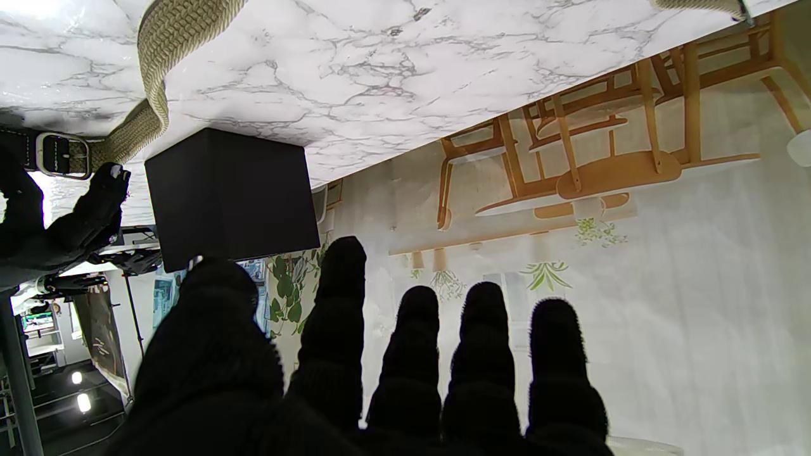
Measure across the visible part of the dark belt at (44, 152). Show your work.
True span ~ 3.6 cm
Edge pixels: (42, 172), (47, 131)
Span in the image = sqrt((47 - 42)**2 + (172 - 131)**2) = 41 px
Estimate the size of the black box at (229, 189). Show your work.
True span ~ 14.6 cm
Edge pixels: (219, 130), (242, 260)
Span in the image = sqrt((242 - 219)**2 + (260 - 130)**2) = 132 px
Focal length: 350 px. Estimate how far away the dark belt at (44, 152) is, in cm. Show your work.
Depth = focal length * true span / span in the image = 350 * 3.6 / 41 = 30.7 cm
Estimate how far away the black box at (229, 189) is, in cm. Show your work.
Depth = focal length * true span / span in the image = 350 * 14.6 / 132 = 38.7 cm
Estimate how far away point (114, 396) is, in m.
4.717
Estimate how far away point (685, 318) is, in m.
0.523
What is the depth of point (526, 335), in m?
0.642
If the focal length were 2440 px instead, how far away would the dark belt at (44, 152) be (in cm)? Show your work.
Depth = focal length * true span / span in the image = 2440 * 3.6 / 41 = 214.2 cm
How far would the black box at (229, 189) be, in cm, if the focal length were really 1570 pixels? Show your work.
Depth = focal length * true span / span in the image = 1570 * 14.6 / 132 = 173.7 cm
